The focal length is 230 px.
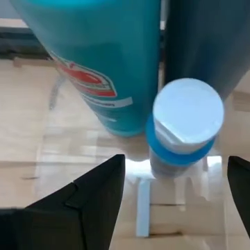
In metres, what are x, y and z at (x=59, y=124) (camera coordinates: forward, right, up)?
(0.202, -0.055, 0.000)

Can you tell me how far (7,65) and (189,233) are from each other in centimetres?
21.7

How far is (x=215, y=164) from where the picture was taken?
0.571 ft

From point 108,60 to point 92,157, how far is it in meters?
0.120

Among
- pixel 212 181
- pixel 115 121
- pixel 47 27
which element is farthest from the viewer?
pixel 212 181

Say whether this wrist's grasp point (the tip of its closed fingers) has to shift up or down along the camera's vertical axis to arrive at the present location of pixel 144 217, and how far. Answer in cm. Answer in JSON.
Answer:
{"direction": "down", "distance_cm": 5.1}

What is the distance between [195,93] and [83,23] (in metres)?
0.045

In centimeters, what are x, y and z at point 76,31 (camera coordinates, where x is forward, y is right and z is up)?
(6.8, -1.4, 2.7)

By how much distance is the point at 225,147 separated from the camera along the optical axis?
17.7 centimetres

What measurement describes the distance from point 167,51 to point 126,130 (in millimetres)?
73

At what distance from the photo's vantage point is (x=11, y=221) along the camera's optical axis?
0.123 feet

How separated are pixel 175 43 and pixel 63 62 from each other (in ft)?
0.154

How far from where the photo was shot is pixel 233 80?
4.24 inches

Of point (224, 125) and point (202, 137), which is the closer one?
point (202, 137)

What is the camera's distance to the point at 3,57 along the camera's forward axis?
228 mm

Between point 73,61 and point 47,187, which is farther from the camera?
point 47,187

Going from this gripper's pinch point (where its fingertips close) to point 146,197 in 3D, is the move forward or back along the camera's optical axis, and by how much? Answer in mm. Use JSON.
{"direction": "forward", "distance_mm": 67}

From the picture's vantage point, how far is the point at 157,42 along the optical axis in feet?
0.305

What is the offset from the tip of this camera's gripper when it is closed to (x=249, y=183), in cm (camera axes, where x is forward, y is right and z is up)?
(-2.7, 2.1, -0.3)

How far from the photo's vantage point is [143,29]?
7.5 cm

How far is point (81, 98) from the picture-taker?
20.6 cm

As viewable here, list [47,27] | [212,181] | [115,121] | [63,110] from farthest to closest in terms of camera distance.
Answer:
1. [63,110]
2. [212,181]
3. [115,121]
4. [47,27]

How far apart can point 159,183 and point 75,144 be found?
0.077 m

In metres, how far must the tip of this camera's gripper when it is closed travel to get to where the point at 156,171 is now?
0.074

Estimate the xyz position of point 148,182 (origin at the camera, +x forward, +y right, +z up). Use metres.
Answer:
(0.177, 0.019, -0.046)

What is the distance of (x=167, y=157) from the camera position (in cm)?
9.8

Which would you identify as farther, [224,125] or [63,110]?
[63,110]
